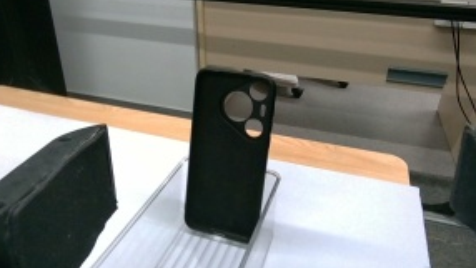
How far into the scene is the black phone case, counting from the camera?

about 344 millimetres

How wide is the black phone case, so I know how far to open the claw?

about 76 millimetres

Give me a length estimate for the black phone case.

about 165 millimetres

